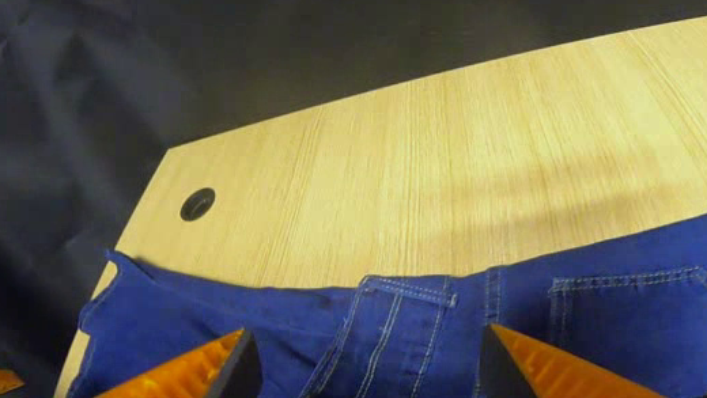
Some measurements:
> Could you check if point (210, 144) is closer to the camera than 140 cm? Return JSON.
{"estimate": true}
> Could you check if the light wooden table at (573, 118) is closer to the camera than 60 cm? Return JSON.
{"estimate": true}
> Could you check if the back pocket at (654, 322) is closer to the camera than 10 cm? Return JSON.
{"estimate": false}
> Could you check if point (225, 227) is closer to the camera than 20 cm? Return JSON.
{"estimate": false}
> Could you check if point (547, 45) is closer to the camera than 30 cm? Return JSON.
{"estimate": false}
